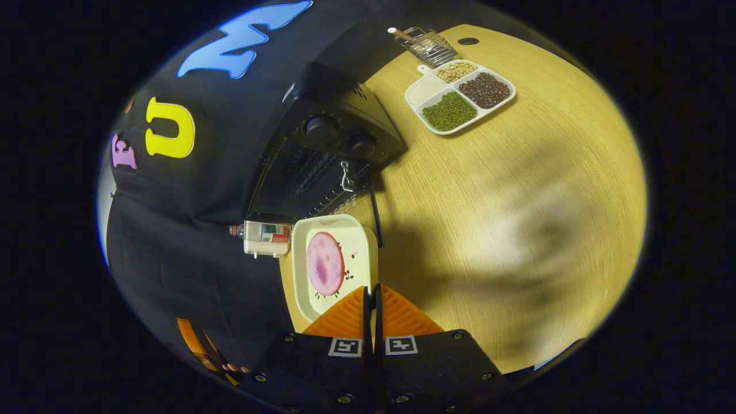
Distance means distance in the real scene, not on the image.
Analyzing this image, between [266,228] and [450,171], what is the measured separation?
516 millimetres

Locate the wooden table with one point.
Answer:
(517, 230)

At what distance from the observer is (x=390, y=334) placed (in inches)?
2.97

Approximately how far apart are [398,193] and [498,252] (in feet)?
0.56

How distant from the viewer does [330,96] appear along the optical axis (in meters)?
0.17

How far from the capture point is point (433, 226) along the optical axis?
0.728 feet

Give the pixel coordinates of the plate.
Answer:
[356, 230]

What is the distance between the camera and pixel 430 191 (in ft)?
0.76

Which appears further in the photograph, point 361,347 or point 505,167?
point 505,167

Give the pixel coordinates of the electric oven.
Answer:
(322, 167)

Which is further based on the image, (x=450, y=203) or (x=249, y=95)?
(x=249, y=95)

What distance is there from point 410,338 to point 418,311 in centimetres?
3.5

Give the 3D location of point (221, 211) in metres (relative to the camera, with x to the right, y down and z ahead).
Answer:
(-0.776, 0.004, 0.734)

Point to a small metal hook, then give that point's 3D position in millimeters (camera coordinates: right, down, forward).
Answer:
[345, 180], at (-35, -51, 267)

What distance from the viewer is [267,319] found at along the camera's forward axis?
0.83 meters

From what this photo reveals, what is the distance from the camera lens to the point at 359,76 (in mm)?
377

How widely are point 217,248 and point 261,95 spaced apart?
107.9 centimetres

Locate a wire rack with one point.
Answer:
[428,46]

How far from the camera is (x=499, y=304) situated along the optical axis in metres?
0.14

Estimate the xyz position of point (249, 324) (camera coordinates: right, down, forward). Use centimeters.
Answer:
(-72.2, 77.5, 72.1)

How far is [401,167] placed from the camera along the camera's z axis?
27.5 centimetres

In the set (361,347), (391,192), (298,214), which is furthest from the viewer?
(298,214)
